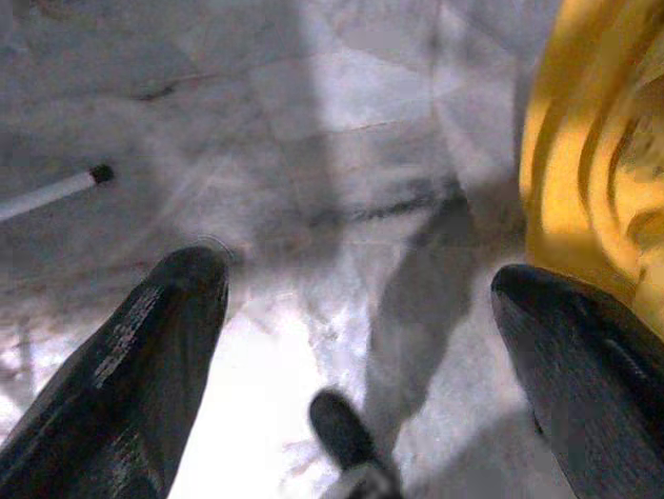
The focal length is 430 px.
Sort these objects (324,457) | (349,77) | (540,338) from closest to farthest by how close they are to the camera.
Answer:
(540,338)
(324,457)
(349,77)

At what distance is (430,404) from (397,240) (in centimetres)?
25.2

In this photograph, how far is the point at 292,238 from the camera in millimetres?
671

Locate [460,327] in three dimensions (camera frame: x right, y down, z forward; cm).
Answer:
(19.5, 11.9, 64.5)

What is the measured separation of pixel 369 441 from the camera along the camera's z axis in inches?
24.00

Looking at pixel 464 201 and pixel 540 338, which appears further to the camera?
pixel 464 201

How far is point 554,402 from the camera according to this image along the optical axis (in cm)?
7.5

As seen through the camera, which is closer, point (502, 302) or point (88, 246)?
point (502, 302)

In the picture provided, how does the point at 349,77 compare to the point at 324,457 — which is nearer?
the point at 324,457

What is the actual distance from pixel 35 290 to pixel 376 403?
55.3cm

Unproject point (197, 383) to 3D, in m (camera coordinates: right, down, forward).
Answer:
(-0.026, 0.026, 0.082)

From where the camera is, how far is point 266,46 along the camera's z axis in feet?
2.514

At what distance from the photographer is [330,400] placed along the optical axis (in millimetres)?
622

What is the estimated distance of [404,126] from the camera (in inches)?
27.85

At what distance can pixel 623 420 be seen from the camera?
0.059 m

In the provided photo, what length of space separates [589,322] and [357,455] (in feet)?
1.942

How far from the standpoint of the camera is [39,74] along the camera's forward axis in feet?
2.694

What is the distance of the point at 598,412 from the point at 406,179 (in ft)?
2.118

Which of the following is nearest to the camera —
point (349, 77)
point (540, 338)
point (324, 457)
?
point (540, 338)

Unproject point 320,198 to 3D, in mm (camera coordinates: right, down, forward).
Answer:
(-19, -82, 683)

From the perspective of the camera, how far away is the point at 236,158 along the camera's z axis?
70.5cm

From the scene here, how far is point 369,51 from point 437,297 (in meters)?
0.439

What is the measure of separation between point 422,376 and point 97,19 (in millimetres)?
891
